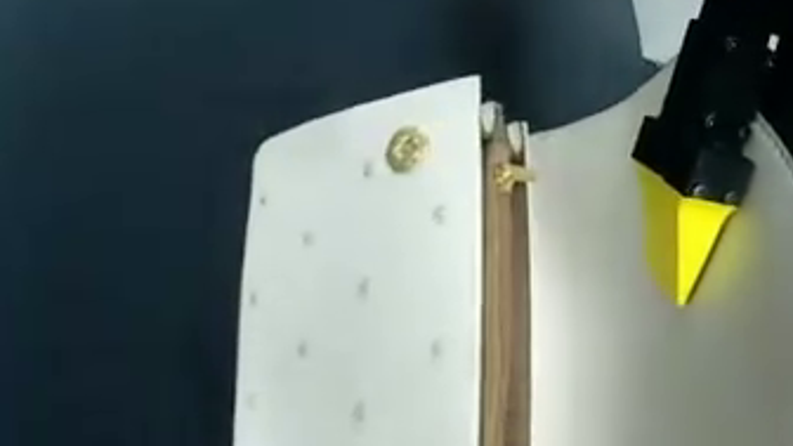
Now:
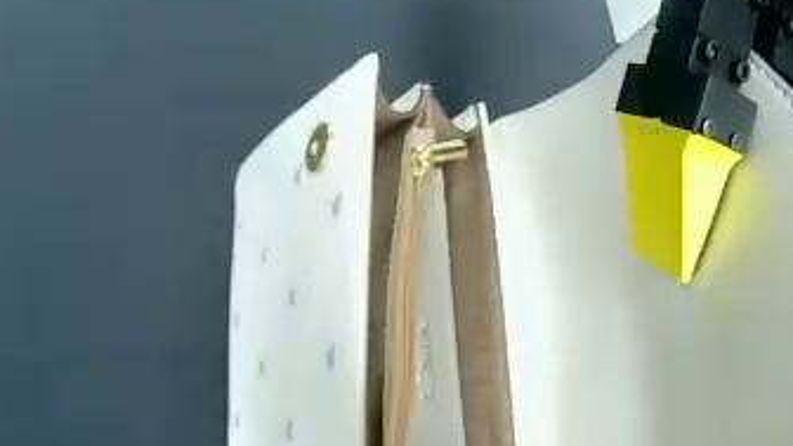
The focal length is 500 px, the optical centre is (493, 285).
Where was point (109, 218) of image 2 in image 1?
[139, 208]
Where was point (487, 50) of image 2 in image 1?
[521, 58]
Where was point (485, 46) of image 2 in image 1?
[513, 56]
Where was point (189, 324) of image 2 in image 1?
[211, 314]
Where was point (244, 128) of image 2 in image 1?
[272, 129]
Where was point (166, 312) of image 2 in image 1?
[189, 302]
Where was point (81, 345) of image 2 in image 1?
[105, 328]
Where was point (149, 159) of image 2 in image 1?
[180, 154]
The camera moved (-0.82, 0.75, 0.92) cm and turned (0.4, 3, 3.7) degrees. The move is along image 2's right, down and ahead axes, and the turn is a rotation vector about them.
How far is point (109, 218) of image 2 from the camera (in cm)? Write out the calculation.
Match in image 1: (139, 208)
Lens distortion: too large to triangulate
Depth by eye ≈ 20.1 cm
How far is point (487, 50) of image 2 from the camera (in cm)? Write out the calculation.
Match in image 1: (521, 58)
Lens distortion: too large to triangulate
Depth by eye ≈ 33.9 cm
